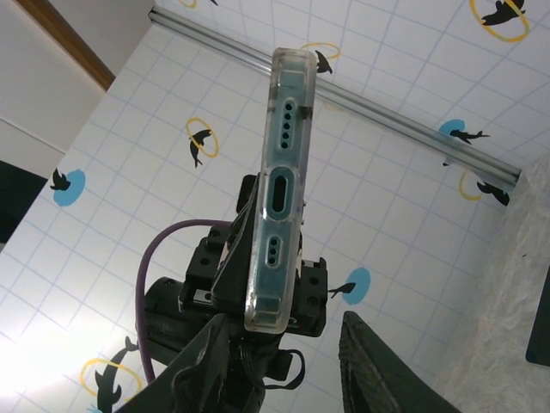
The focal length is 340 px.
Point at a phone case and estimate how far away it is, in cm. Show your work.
Position in the image: (278, 224)
Opposite edges: (267, 332), (298, 50)
Size in pixels = sqrt((298 - 267)^2 + (332 - 50)^2) = 284 px
Actual size: about 7.0 cm
Depth = focal length * actual size / size in pixels = 340 * 7.0 / 284 = 8.4 cm
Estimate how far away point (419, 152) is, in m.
0.78
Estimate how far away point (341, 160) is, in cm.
78.0
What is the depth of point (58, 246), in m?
0.76
